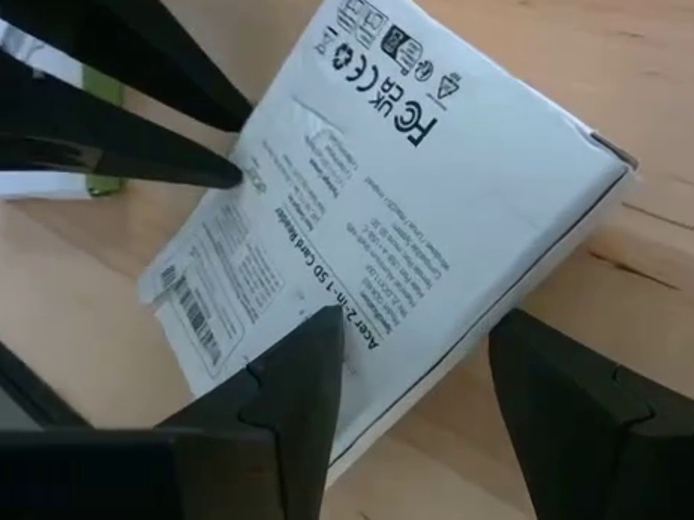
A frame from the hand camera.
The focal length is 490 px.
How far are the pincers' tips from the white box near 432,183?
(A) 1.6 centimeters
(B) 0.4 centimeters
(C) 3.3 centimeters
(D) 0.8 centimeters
(C)
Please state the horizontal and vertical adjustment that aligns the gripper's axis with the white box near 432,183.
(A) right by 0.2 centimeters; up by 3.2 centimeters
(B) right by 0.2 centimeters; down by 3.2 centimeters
(A)
